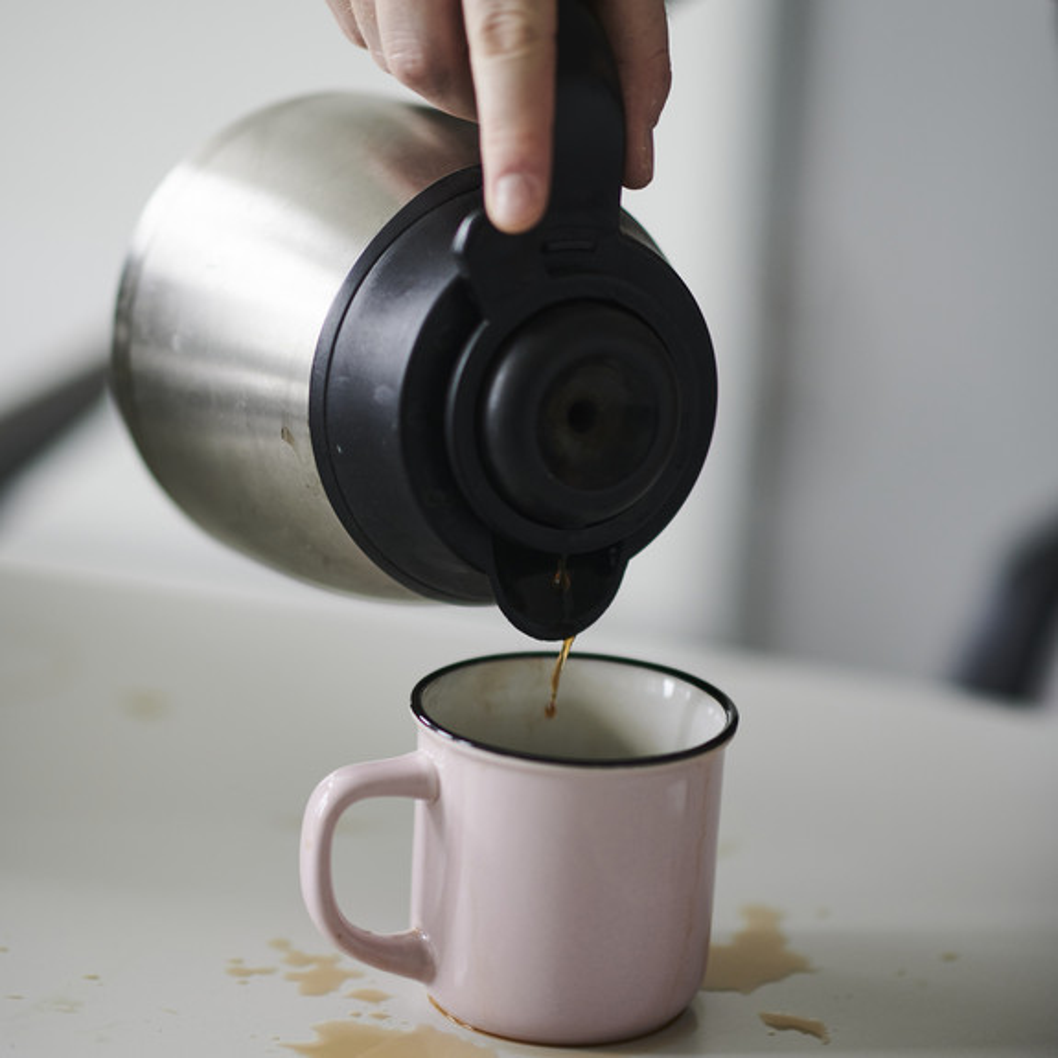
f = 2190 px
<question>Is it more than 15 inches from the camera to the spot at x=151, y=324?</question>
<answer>Yes.</answer>
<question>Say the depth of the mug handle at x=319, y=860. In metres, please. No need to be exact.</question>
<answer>That's 0.56 metres.</answer>
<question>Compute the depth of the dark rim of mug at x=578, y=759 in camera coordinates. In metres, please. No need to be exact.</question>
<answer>Its depth is about 0.59 metres.</answer>
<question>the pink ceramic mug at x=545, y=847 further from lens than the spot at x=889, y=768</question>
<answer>No.</answer>
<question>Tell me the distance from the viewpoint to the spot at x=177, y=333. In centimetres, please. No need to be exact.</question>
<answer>Roughly 63 centimetres.</answer>
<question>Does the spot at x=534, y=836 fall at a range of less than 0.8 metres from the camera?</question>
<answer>Yes.</answer>
